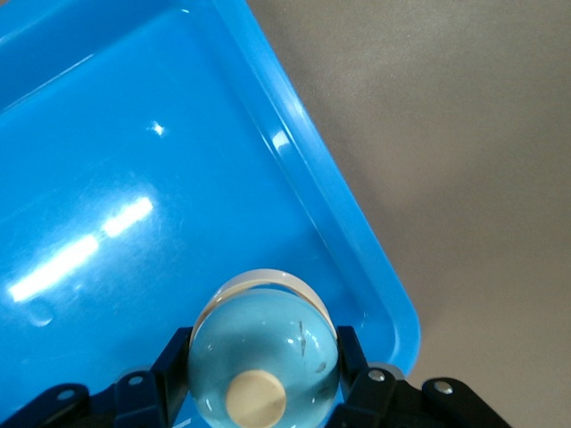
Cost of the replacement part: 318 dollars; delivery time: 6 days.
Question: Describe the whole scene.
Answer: A glossy blue tray with raised edges rests on a plain beige-grey surface and reflects bright lights. At the bottom, two black gripper fingers sit on either side of a glossy light-blue rounded object with a cream circle and a pale rim.

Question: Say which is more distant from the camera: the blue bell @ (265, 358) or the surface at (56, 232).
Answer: The surface at (56, 232).

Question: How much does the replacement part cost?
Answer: 318 dollars

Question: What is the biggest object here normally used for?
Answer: It is normally used for holding or carrying things.

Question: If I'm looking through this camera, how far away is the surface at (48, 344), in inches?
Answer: 8.5 inches.

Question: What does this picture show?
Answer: A black gripper is around a shiny light-blue rounded object with a cream circle on it, above a blue plastic tray.

